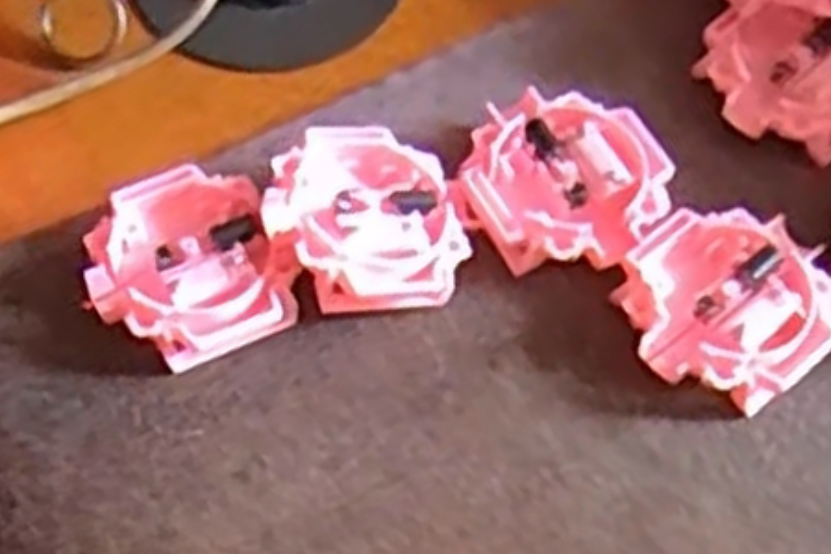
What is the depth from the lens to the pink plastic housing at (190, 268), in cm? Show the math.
Opposite edges: (89, 307), (266, 235)
True size across the view ~ 4.8 cm
Size in the image = sqrt((266 - 89)**2 + (307 - 235)**2) = 191 px
Focal length ~ 1320 px
Depth = focal length * true size / size in the image = 1320 * 4.8 / 191 = 33.2 cm
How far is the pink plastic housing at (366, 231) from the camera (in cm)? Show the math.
Opposite edges: (260, 220), (462, 221)
True size across the view ~ 5.2 cm
Size in the image = sqrt((462 - 260)**2 + (221 - 220)**2) = 202 px
Depth = focal length * true size / size in the image = 1320 * 5.2 / 202 = 34.0 cm
